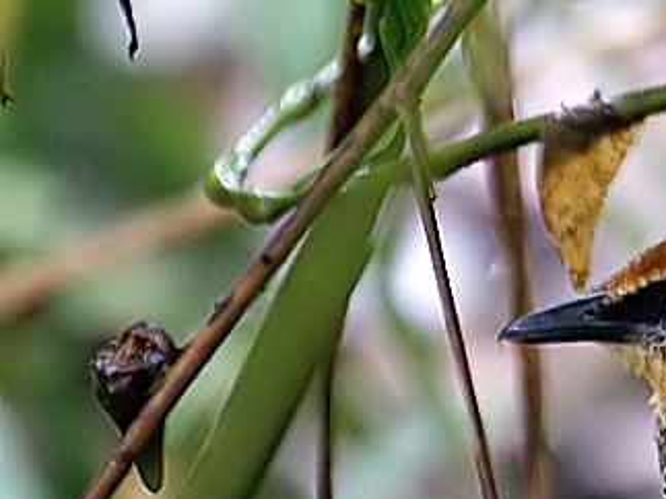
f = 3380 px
| the withered leaf at (x=580, y=176) depth from viewpoint (cm) | 64 |
| point-to-point distance the withered leaf at (x=580, y=176)–point (x=11, y=297) (cm) | 32 |
| camera proximity point (x=623, y=297) vs point (x=561, y=209) | point (x=561, y=209) |
